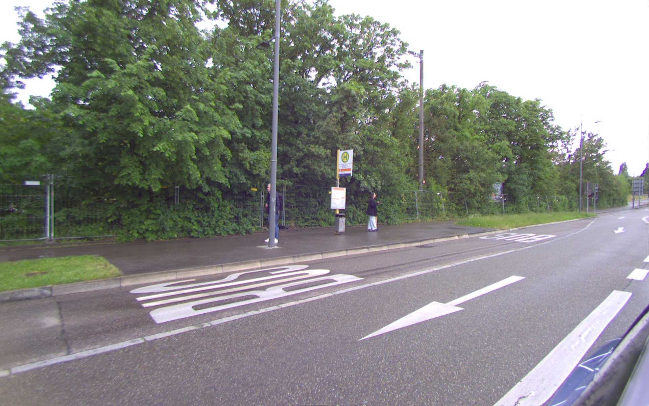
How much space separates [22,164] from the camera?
1098cm

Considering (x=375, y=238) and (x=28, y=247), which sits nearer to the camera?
(x=28, y=247)

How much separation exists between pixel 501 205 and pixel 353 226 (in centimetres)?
2207

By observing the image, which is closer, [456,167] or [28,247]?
[28,247]

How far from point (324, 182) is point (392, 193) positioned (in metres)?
5.92

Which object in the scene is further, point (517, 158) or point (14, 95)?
point (517, 158)

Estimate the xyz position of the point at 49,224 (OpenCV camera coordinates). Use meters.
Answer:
(-7.80, 0.70, 9.65)

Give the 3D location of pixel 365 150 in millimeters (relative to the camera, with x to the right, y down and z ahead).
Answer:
(2437, -2508, 17980)

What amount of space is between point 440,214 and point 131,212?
63.3ft

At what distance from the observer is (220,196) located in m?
13.8

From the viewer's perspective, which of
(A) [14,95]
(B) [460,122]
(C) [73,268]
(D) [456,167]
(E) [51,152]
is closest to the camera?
(C) [73,268]

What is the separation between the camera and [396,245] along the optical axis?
11711mm

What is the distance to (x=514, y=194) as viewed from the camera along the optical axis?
3311 cm

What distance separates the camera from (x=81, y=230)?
33.7 feet

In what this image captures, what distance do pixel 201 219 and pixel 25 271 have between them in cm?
614

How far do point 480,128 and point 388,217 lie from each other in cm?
2050

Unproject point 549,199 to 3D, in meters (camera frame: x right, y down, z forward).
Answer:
(27.14, 0.07, 39.70)

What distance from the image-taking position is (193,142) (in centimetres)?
1036

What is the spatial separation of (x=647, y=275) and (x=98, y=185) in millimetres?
13992

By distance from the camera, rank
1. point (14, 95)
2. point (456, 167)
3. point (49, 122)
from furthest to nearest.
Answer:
point (456, 167)
point (49, 122)
point (14, 95)

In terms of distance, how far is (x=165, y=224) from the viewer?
11.3 meters

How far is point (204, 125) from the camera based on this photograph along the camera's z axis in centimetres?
1083

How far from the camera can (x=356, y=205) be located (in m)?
19.1
